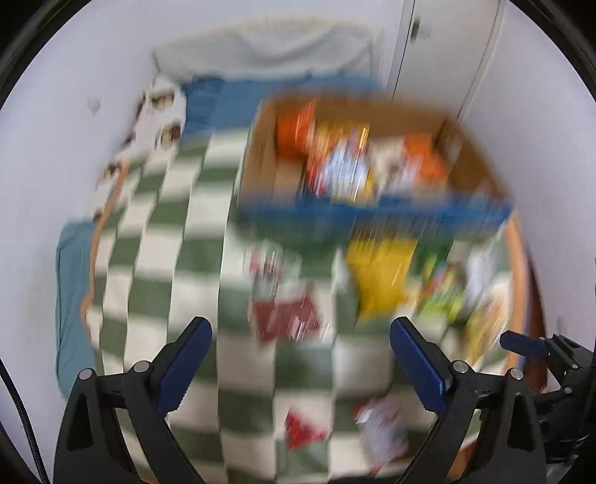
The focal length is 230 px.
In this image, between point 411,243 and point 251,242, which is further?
point 251,242

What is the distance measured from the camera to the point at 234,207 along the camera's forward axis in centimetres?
33.6

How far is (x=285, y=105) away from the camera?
331mm

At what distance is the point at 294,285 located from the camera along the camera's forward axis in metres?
0.30

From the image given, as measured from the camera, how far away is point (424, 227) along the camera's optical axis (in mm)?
227

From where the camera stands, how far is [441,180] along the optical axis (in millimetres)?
323

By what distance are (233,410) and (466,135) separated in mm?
545

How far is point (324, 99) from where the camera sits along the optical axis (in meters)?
0.32

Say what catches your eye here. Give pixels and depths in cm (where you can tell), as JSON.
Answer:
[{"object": "box", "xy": [260, 156], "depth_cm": 30.1}, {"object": "white door", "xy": [447, 56]}, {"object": "blue-sheeted bed", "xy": [238, 100], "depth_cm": 105.6}, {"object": "loose packet", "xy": [379, 275], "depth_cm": 26.0}]

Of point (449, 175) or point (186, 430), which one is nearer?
point (186, 430)

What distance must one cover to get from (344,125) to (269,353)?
1.282ft

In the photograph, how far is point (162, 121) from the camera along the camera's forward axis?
0.91m

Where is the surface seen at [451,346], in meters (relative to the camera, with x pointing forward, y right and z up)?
(0.248, 0.210, -0.131)

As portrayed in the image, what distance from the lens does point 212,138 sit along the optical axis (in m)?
0.41

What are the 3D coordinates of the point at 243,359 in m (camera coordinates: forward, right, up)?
(0.269, -0.074, -0.139)

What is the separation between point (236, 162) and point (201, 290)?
9.05 inches

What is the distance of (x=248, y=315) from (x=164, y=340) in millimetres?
135

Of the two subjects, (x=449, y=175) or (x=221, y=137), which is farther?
(x=221, y=137)
